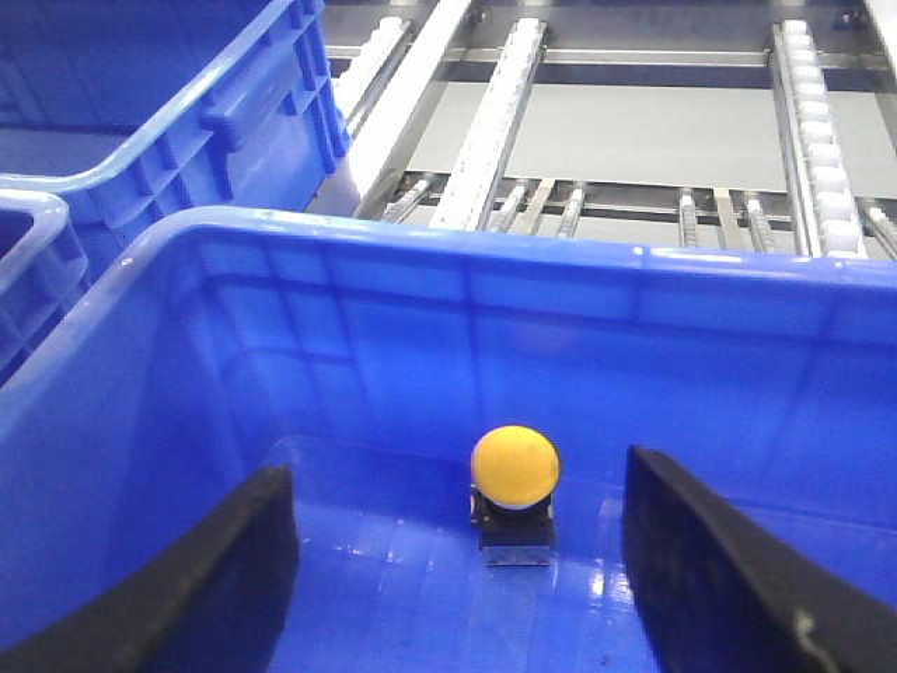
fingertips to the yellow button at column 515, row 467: 177 mm.
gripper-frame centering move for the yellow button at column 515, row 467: 27 mm to the right, then 88 mm down.
